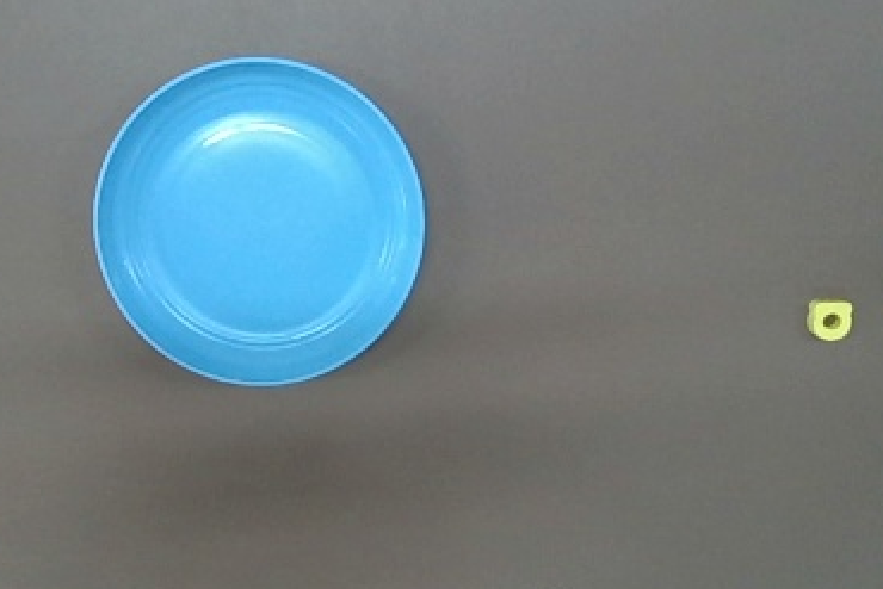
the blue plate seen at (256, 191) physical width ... 0.196 meters
